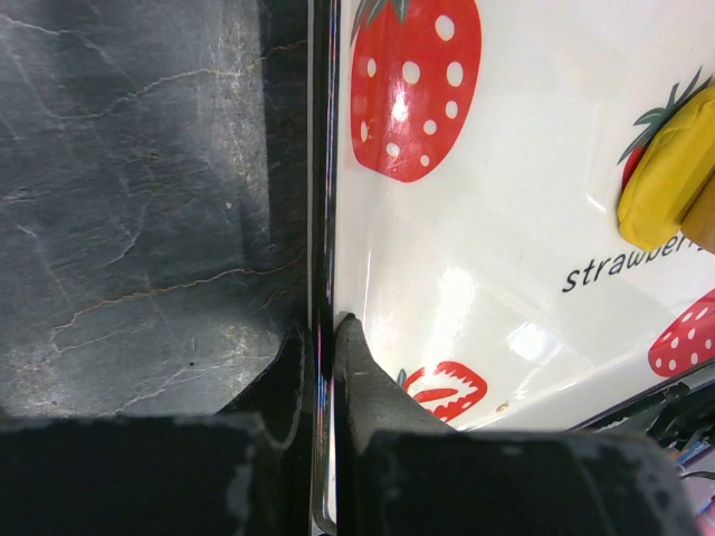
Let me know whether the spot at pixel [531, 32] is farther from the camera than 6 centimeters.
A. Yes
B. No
A
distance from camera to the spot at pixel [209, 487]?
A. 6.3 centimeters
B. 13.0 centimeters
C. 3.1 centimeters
C
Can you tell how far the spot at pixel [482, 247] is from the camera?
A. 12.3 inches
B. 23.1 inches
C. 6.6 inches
C
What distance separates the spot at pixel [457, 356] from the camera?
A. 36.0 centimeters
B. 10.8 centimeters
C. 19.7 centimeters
C
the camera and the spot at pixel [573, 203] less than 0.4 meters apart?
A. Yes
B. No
A
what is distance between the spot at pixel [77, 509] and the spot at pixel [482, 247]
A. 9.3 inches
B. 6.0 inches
B
